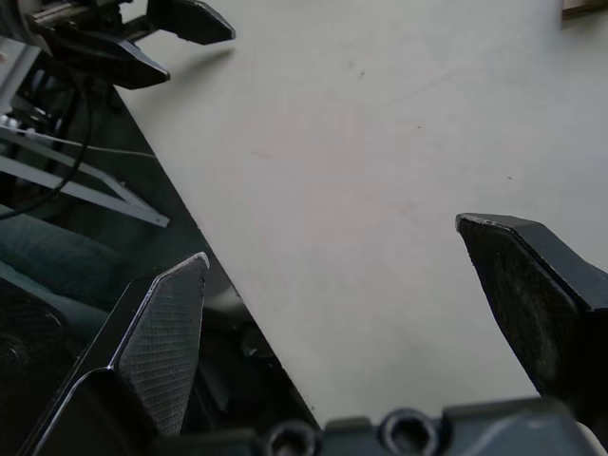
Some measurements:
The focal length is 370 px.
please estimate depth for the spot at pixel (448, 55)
0.186 m
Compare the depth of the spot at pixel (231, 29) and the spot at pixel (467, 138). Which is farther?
the spot at pixel (231, 29)
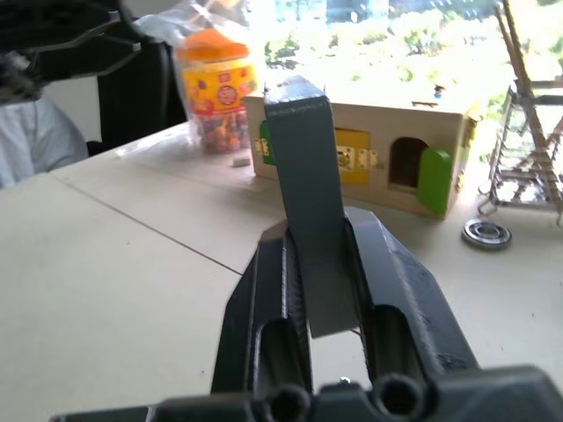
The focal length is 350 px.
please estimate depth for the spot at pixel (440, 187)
0.347 m
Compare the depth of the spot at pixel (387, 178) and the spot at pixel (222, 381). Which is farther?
the spot at pixel (387, 178)
